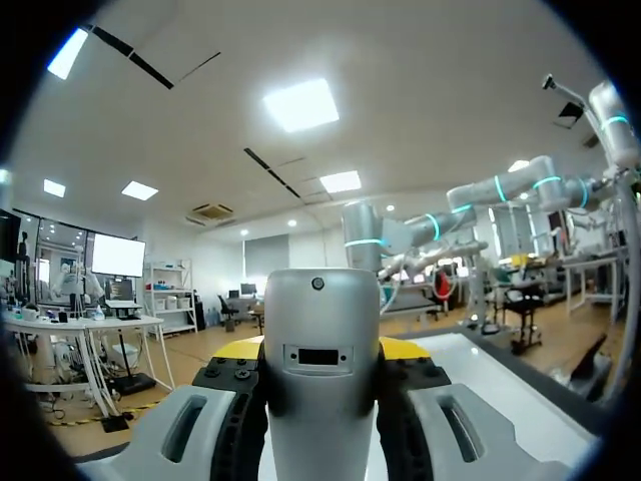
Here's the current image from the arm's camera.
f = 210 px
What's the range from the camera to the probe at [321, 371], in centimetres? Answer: 7.0
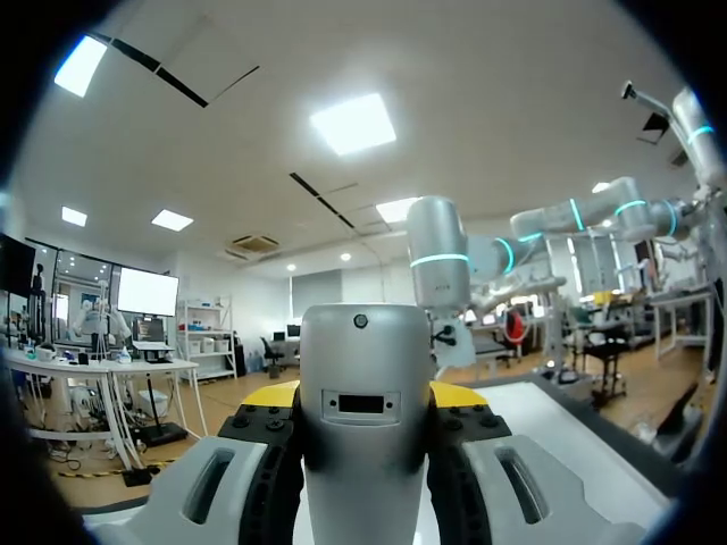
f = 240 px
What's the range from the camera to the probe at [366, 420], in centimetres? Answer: 7.0
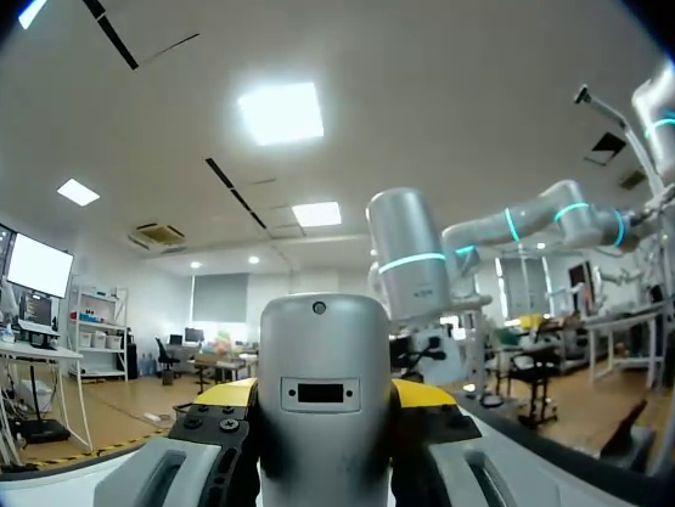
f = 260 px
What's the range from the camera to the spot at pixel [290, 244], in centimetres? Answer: 433.1
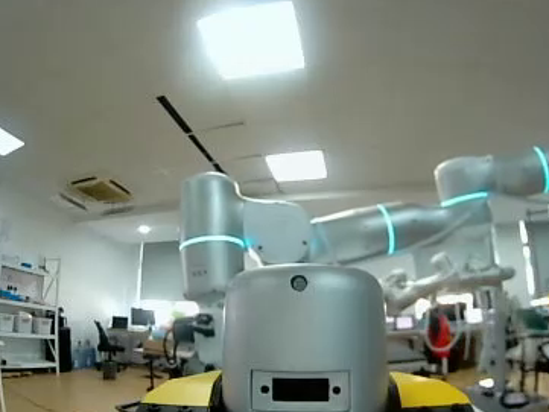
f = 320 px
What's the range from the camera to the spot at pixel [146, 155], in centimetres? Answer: 329.2
